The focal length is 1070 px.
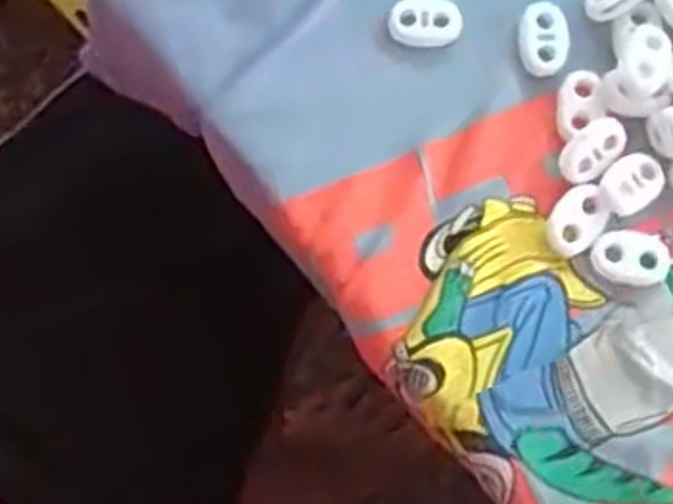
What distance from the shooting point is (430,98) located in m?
0.32

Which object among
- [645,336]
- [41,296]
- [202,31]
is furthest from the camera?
[41,296]

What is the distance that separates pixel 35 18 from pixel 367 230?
0.71 m

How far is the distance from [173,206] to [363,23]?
0.531ft

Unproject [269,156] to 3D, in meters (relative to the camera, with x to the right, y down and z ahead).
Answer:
(-0.020, -0.029, 0.329)

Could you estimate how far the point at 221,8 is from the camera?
0.34 meters

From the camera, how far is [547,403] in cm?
30.6

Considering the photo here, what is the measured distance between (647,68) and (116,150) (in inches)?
9.63

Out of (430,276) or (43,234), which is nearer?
(430,276)

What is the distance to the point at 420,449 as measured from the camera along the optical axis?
790 mm

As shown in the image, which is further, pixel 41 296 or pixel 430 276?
pixel 41 296

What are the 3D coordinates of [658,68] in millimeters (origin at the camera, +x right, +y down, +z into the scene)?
(95, -54, 304)

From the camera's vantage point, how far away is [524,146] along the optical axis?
0.32 metres

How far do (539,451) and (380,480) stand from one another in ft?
1.62

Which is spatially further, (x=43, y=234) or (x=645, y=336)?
(x=43, y=234)

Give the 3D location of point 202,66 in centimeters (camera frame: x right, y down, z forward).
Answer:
(-4.1, -5.8, 33.3)

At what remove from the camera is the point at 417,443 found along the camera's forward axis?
79.6 centimetres

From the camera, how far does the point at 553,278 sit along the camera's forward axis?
0.31 meters

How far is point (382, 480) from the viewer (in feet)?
2.58

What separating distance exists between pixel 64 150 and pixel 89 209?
0.03 m

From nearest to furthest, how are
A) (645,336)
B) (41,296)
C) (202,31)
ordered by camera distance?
(645,336)
(202,31)
(41,296)

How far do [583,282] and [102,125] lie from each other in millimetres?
239

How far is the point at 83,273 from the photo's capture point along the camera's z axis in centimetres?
45.9
